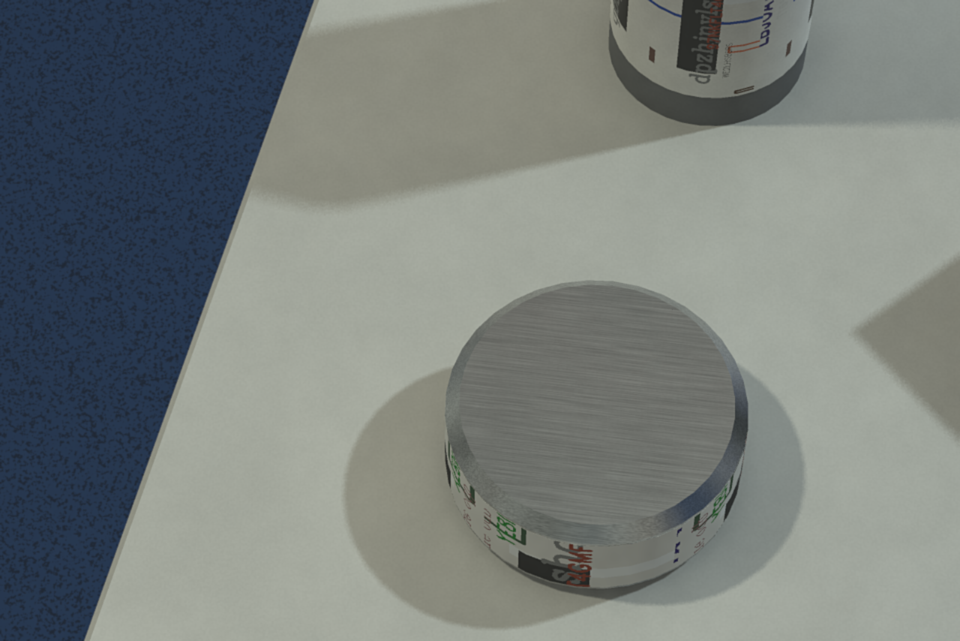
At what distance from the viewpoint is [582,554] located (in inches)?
34.61

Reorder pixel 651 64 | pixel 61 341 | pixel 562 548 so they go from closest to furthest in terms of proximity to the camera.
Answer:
pixel 562 548 → pixel 651 64 → pixel 61 341

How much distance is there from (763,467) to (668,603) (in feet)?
0.170

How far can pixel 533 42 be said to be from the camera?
1.000 metres

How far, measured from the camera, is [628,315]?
0.907 meters

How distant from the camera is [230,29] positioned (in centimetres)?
205.8

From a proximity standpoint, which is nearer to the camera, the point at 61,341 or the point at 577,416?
the point at 577,416

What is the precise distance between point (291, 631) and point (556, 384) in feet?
0.332

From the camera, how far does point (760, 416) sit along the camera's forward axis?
93.0 centimetres

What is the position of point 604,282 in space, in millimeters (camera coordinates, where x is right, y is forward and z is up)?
(36, 916, 11)

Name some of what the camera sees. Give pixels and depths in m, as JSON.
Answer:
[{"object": "can", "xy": [595, 434], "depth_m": 0.887}]

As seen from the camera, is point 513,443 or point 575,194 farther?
point 575,194

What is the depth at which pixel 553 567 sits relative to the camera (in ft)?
2.918

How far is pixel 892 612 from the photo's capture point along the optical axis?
0.898 metres

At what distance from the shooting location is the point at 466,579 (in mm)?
903

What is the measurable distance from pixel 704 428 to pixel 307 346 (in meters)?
0.127

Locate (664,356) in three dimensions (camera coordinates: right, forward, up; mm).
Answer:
(52, 900, -10)

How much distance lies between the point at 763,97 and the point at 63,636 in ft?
3.114
